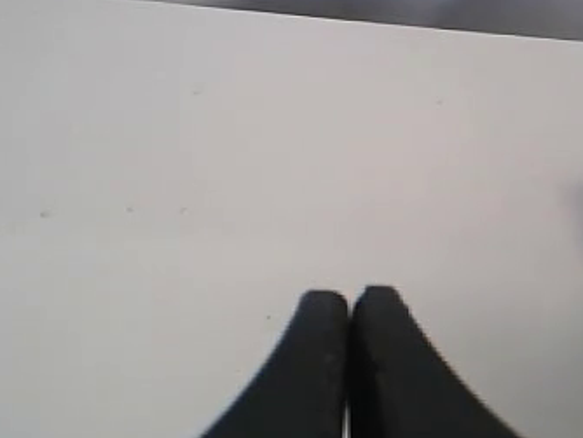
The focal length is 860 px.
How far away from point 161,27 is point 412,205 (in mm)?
279

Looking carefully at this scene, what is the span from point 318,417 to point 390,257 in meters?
0.353

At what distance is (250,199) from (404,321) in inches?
14.44

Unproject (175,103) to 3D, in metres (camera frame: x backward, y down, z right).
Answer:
(-0.551, -0.074, -0.074)

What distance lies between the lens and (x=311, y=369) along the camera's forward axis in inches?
3.64

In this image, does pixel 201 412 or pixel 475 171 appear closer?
pixel 201 412

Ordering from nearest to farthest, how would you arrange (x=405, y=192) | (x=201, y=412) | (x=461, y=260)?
1. (x=201, y=412)
2. (x=461, y=260)
3. (x=405, y=192)

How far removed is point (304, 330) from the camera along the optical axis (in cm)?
10.3

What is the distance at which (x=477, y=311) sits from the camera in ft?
1.322

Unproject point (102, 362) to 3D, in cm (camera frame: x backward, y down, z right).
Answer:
(-36.9, 5.9, -7.8)

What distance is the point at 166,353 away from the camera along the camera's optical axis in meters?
0.374

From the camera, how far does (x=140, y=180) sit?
48.0 centimetres

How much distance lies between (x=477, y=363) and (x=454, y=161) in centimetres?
16.7

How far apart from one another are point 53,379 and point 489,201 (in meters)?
0.248

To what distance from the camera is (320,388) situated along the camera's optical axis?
0.291 feet

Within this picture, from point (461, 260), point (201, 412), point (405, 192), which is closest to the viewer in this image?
point (201, 412)

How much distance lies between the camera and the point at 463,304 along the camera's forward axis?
406mm

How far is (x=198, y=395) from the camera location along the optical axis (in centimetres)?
35.6

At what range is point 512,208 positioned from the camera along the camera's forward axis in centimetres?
47.2

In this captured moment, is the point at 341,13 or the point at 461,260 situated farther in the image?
the point at 341,13

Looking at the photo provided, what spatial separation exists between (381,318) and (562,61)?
0.577 metres

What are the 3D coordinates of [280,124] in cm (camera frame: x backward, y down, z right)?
(-53.6, -5.9, -0.7)

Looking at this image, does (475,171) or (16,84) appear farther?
(16,84)
